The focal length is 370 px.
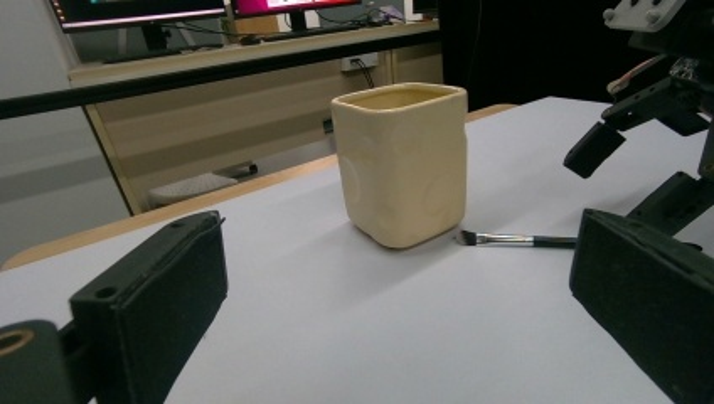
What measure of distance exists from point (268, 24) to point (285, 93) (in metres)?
0.607

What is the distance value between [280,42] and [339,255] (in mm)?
1266

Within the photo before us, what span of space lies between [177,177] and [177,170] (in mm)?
25

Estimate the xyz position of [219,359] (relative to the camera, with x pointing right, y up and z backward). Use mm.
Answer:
(-79, -90, -207)

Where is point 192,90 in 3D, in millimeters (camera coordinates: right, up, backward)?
(-578, 393, -1276)

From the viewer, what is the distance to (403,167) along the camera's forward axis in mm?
245

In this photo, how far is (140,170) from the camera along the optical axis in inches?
50.71

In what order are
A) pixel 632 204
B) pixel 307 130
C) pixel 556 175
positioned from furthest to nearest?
pixel 307 130, pixel 556 175, pixel 632 204

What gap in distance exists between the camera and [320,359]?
0.199 meters

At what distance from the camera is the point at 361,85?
1.615 meters

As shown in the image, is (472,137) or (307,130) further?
(307,130)

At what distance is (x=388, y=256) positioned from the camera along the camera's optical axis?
278 mm

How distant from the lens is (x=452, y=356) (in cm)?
19.2

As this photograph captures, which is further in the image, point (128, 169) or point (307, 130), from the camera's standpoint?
point (307, 130)

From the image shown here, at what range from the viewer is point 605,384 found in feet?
0.550

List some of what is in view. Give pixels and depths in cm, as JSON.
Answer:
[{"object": "brush", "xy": [512, 241], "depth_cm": 27.5}, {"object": "cup", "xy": [401, 177], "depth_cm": 24.8}]

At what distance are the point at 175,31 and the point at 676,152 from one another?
2.055m

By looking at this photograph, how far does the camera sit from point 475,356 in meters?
0.190
